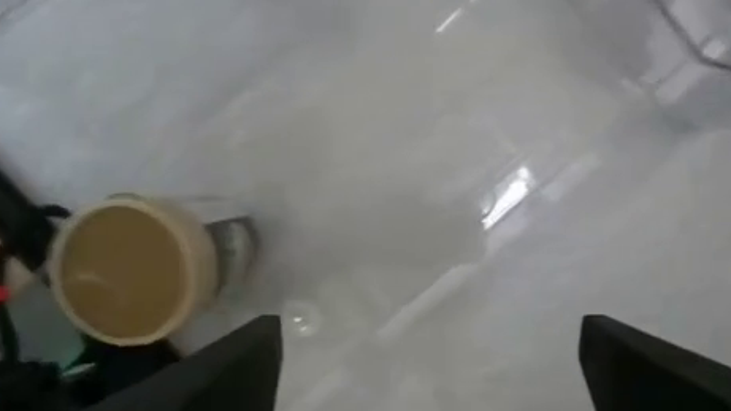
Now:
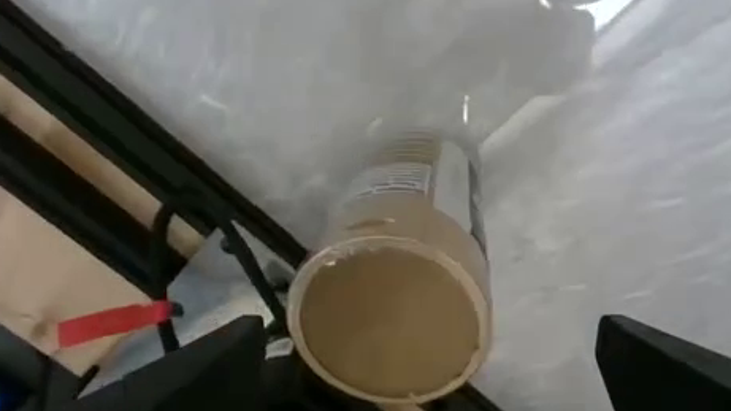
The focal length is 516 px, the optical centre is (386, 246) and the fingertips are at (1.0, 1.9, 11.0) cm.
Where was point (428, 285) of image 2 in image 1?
[155, 243]
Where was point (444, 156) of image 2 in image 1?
[218, 202]
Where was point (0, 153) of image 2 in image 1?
out of view
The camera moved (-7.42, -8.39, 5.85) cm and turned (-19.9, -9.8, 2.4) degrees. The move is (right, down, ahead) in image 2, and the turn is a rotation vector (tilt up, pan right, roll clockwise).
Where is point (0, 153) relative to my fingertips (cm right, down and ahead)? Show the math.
Match in image 1: out of view, so can't triangulate
Depth ≈ 25.2 cm
Right of the camera ≈ -19.1 cm
Down from the camera ≈ -4.6 cm
From the fingertips = (right, down, depth) - fingertips = (-19.1, -4.6, 25.2) - (1.0, 1.9, 11.0) = (-20.1, -6.5, 14.2) cm
Between the fingers? no
